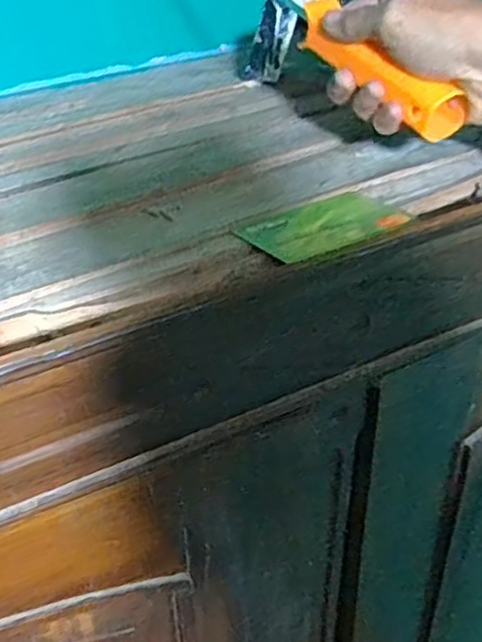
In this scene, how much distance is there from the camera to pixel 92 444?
0.345 metres

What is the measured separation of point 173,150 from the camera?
484 mm

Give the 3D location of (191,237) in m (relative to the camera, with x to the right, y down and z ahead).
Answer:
(-0.029, -0.043, 0.352)

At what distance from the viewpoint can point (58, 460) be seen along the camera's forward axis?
0.336m

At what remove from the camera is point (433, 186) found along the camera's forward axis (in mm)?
410

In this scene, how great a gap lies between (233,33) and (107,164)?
49.8 centimetres

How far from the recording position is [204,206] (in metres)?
0.380

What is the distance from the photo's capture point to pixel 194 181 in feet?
1.378

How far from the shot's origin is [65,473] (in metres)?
0.342

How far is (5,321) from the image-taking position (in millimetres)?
277

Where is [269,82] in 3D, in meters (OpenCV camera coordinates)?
(0.020, -0.221, 0.652)

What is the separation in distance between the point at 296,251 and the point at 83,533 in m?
0.201

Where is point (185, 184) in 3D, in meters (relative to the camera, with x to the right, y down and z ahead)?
(-0.038, -0.084, 0.416)

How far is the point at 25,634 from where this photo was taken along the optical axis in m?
0.381

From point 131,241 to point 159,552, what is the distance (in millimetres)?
204
